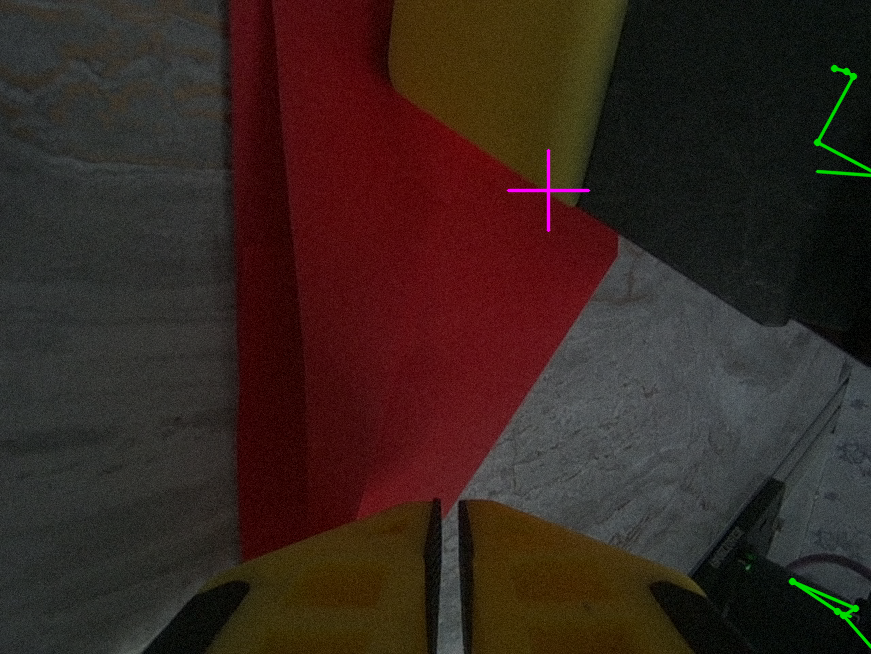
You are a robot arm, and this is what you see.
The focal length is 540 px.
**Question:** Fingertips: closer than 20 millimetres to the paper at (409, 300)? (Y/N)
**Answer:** N

